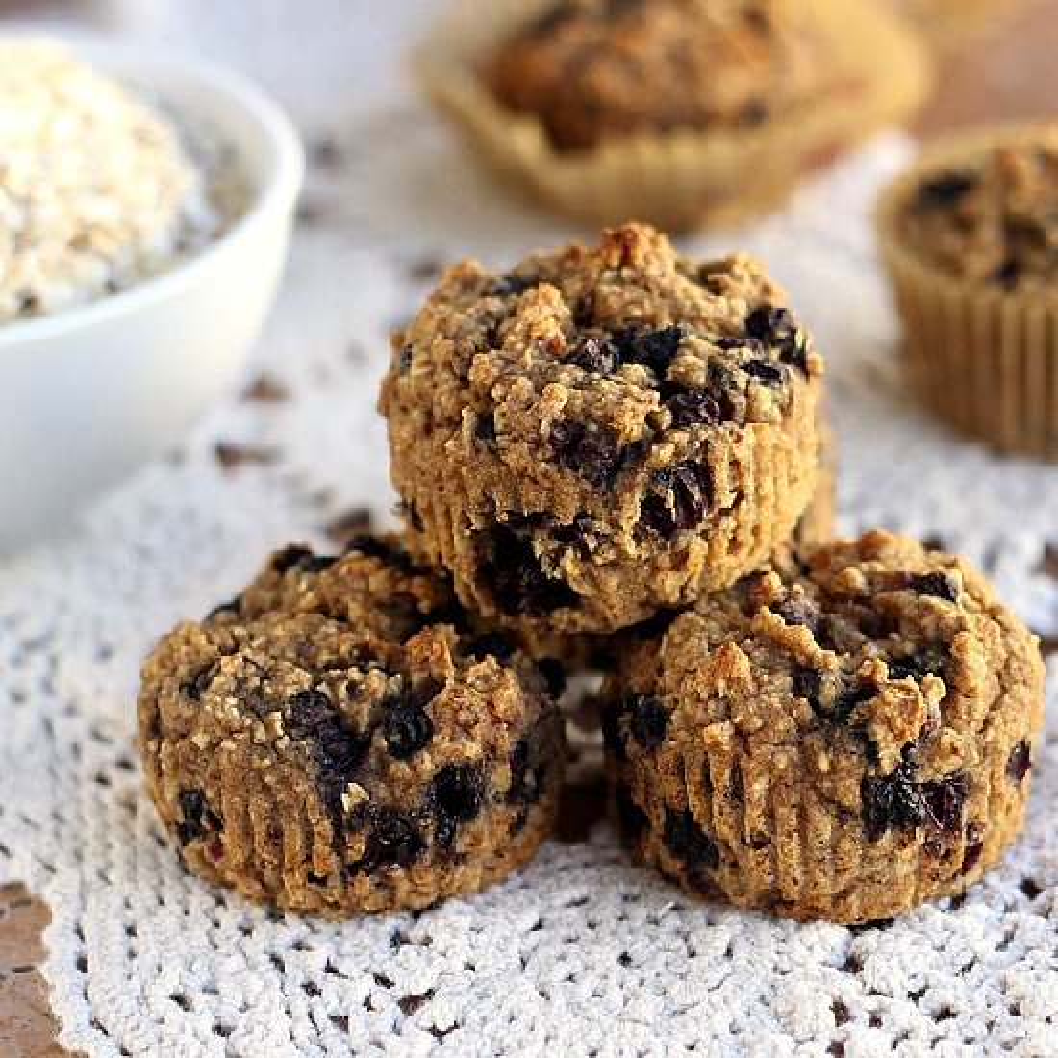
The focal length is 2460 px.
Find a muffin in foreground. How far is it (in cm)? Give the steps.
Location: (601, 429)
Opposite edges: (397, 483), (820, 372)
Span in the image = √((820 - 397)² + (483 - 372)²) = 437 px
True span ≈ 7.0 cm
Distance from the camera = focal length · true span / span in the image = 2460 · 7.0 / 437 = 39.4 cm
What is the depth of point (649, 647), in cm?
40.7
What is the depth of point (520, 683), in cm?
40.1
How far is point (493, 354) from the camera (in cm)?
39.5
